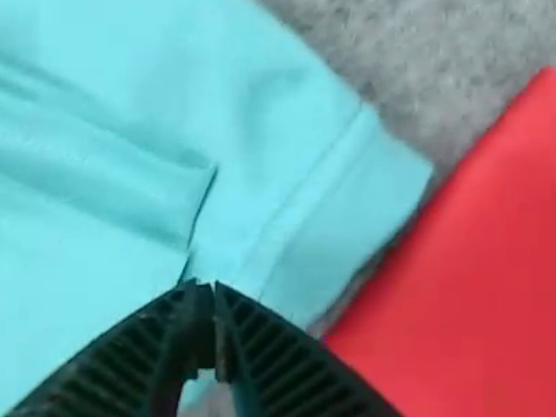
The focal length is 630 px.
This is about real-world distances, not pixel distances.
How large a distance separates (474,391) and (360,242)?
0.055 m

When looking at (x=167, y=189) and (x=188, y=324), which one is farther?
(x=167, y=189)

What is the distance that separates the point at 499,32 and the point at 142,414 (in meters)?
0.122

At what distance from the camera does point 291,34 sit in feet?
0.477

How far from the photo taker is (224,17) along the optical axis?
14.4 cm

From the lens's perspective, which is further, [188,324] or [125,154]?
[125,154]

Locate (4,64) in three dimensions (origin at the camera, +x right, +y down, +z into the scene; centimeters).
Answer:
(-6.2, -3.3, 14.2)

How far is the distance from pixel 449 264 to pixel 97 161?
9.1 centimetres

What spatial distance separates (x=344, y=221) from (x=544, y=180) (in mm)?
50

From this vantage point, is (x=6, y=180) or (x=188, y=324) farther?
(x=6, y=180)

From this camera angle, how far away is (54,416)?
9.0 centimetres

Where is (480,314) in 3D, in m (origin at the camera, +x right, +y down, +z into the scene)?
(0.052, 0.028, 0.166)

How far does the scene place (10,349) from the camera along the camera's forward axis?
15.9 cm

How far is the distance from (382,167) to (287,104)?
0.027 metres

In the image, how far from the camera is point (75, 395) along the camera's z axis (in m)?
0.096

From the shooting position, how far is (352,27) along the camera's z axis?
15.3cm

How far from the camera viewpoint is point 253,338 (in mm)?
113

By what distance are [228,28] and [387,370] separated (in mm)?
96

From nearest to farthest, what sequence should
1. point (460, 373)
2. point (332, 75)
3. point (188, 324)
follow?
point (188, 324) → point (332, 75) → point (460, 373)

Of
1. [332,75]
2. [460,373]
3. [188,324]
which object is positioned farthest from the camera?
[460,373]

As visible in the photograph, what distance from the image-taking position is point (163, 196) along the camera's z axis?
150 mm

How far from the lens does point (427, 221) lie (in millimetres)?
162

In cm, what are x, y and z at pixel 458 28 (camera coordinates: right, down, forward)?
(4.3, -4.4, 15.6)
